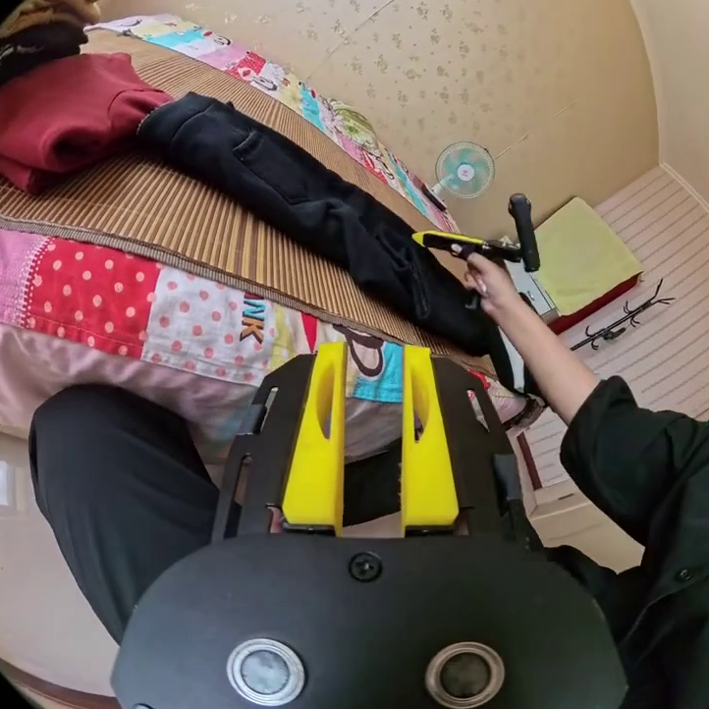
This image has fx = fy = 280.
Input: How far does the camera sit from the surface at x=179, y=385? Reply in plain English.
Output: That's 26 cm.
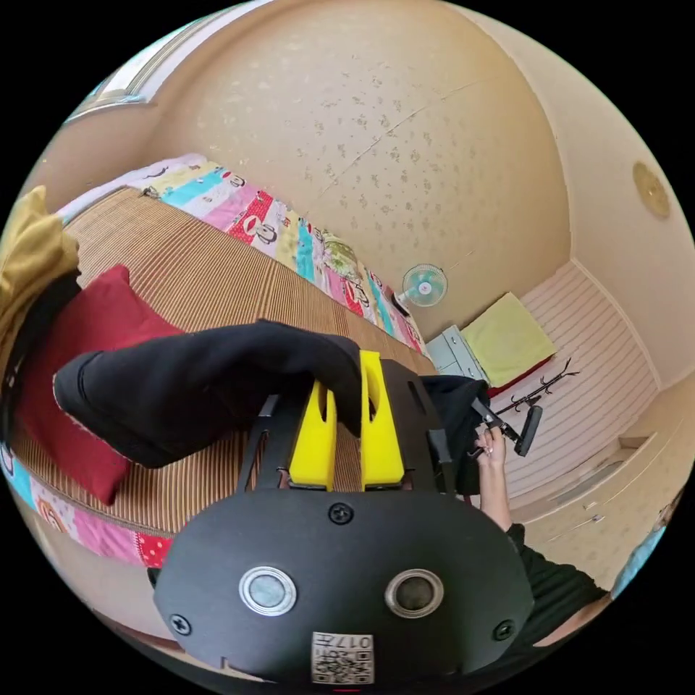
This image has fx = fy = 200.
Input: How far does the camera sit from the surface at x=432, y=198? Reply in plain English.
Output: That's 139 cm.
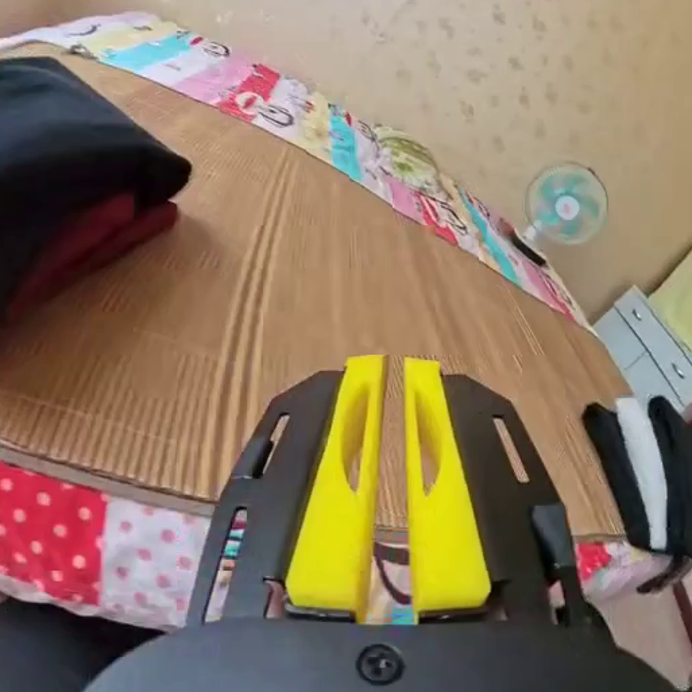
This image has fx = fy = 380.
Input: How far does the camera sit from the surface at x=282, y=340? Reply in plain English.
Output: That's 44 cm.
